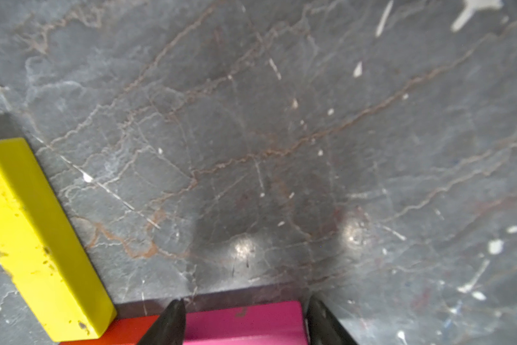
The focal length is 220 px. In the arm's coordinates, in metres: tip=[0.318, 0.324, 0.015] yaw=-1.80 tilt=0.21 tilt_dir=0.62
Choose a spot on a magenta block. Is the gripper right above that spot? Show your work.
Magenta block: at (245, 340)
Spot straight below the gripper: (252, 309)
Error right in the image ≈ -0.001 m
Error up in the image ≈ -0.005 m
Image right, in the arm's axes = (cos(yaw), sin(yaw)) = (cos(-1.80), sin(-1.80)) = (-0.227, -0.974)
Image up, in the arm's axes = (-sin(yaw), cos(yaw)) = (0.974, -0.227)
Move = error right × image right + error up × image up = -0.001 × (-0.227, -0.974) + (-0.005) × (0.974, -0.227) = (-0.005, 0.002) m
Target = tip + move = (0.318, 0.324) + (-0.005, 0.002) = (0.313, 0.326) m
Distance to move = √((-0.005)² + 0.002²) = 0.005 m
Lined up (within 0.02 m)? 0.005 < 0.02, so yes
